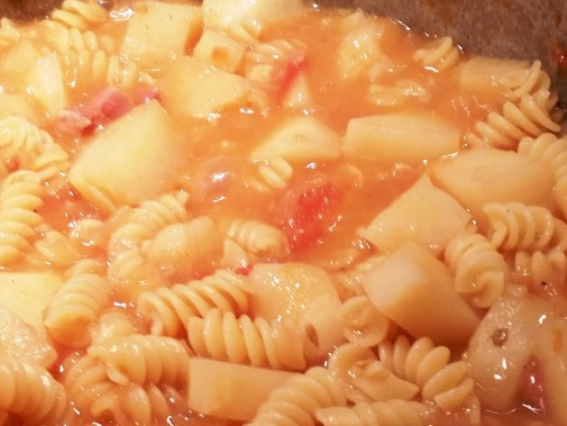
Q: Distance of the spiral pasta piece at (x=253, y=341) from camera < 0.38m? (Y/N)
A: N
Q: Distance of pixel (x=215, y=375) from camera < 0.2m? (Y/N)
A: N
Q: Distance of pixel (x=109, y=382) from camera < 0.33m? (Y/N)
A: N
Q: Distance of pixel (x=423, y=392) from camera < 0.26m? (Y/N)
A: N
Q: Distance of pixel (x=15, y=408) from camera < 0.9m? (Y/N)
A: Y
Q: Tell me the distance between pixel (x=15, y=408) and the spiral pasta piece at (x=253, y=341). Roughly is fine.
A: Approximately 3in
